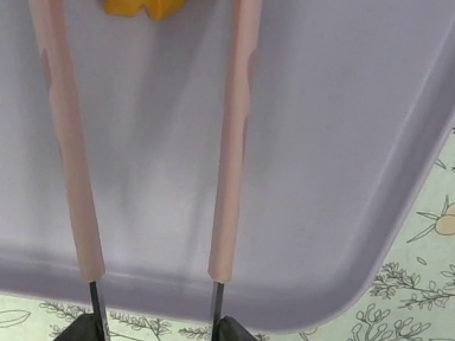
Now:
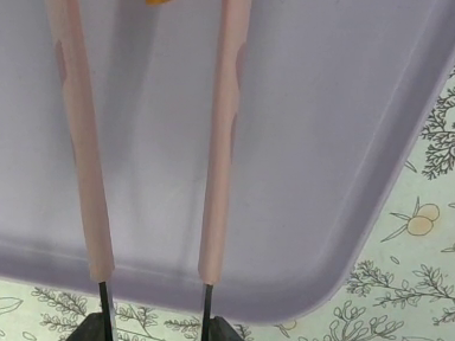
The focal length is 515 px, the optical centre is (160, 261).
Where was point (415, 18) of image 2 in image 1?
[446, 3]
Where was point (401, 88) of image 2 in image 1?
[430, 80]
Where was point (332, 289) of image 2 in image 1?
[356, 292]
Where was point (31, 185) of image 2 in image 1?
[34, 195]
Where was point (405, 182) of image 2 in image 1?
[434, 180]
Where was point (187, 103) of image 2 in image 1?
[197, 104]
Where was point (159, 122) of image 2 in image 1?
[167, 126]
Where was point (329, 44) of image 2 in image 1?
[352, 35]
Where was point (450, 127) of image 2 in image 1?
out of view
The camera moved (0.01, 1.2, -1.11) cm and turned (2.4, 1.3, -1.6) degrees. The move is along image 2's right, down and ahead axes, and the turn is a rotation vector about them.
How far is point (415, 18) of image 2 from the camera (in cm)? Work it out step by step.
Same point in image 1: (446, 3)
Lens distortion: too large to triangulate
Estimated depth: about 16.9 cm
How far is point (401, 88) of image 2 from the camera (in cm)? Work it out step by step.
Same point in image 1: (430, 80)
Lens distortion: small
Corrected for the turn = (430, 80) rotated by (-2.4, -1.3, 1.6) degrees = (416, 113)
Shift in y = 113 - 88 = 25 px
Pixels from centre = 113 - 261 = -148 px
Depth = (focal length * move down - pixels from centre * move ahead) / shift = (515 * 1.2 - (-148) * (-1.11)) / 25 = (618 - 164.28) / 25 = 453.72 / 25 = 18.1 cm
